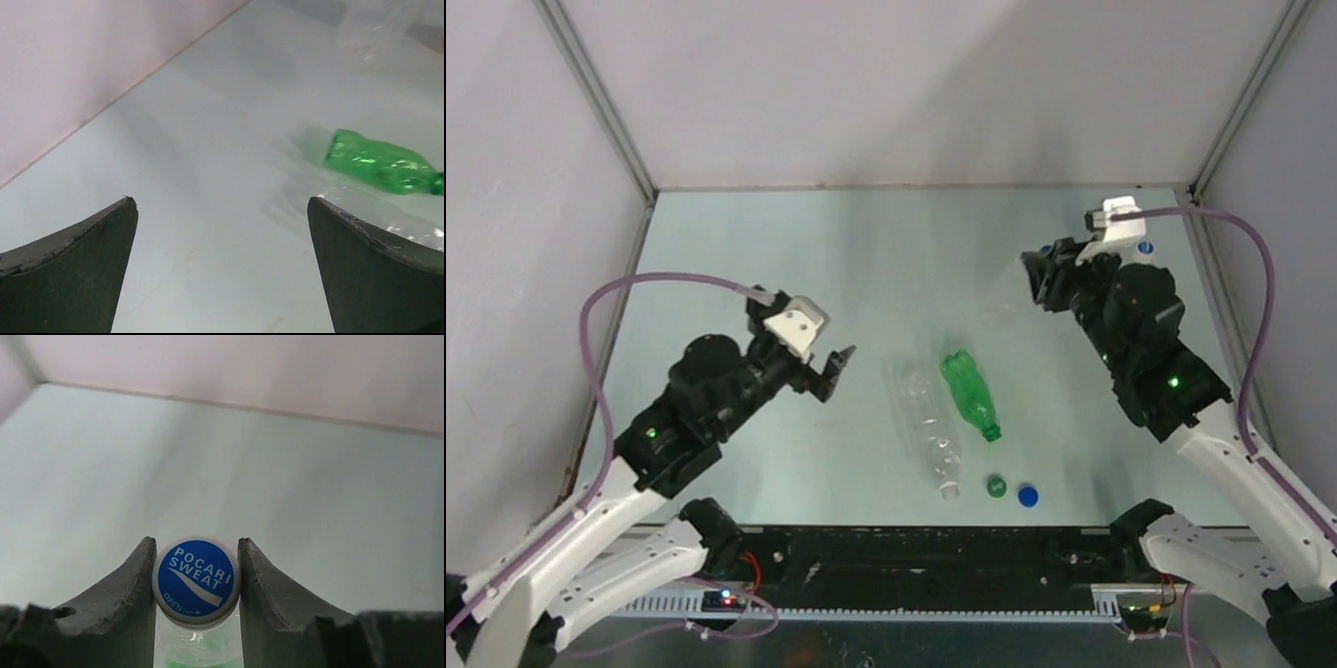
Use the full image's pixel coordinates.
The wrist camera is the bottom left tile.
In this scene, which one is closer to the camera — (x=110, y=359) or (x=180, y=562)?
(x=180, y=562)

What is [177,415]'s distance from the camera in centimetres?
71.8

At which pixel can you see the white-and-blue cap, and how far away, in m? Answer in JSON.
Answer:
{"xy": [195, 579], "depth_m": 0.114}

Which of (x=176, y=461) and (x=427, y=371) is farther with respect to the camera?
(x=176, y=461)

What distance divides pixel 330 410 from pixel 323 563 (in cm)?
29.9

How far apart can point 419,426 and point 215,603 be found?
620mm

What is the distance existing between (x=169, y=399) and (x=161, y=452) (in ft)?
0.508

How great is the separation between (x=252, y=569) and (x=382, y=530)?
45.4 centimetres

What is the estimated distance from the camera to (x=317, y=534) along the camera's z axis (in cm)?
51.8

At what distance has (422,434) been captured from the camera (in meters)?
0.605

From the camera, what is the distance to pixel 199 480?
60.6 cm

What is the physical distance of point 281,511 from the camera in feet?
1.798

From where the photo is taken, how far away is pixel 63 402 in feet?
2.626

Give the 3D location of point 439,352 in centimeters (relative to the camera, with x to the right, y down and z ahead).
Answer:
(30.3, -20.9, 51.6)

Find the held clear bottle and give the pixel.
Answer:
(198, 653)

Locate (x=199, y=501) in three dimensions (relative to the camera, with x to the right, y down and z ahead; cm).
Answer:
(-3.7, 0.0, 57.9)

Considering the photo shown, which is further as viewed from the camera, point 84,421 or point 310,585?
point 84,421

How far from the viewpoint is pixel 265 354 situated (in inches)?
24.18

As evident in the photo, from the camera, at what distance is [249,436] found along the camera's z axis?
65.4 cm
